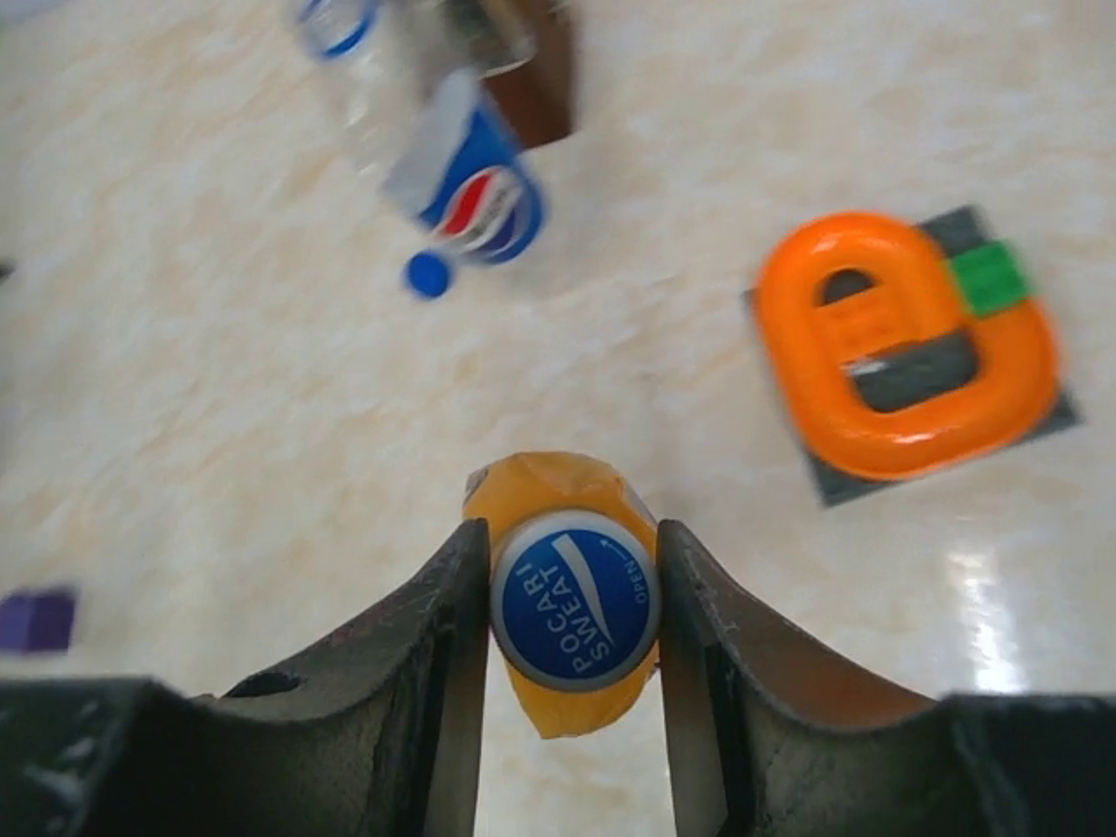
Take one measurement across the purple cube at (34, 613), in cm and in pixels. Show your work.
Real size ≈ 4.1 cm
Edges: (34, 590), (34, 653)
Apparent size = 653 − 590 = 63 px
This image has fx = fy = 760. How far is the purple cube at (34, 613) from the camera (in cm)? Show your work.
Depth = focal length × real size ÷ apparent size = 760 × 4.1 ÷ 63 = 49.5 cm
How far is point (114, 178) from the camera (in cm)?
60.1
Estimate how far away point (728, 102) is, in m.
0.460
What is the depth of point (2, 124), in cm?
65.5
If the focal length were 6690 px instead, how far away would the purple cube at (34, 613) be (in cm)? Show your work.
Depth = focal length × real size ÷ apparent size = 6690 × 4.1 ÷ 63 = 435.4 cm
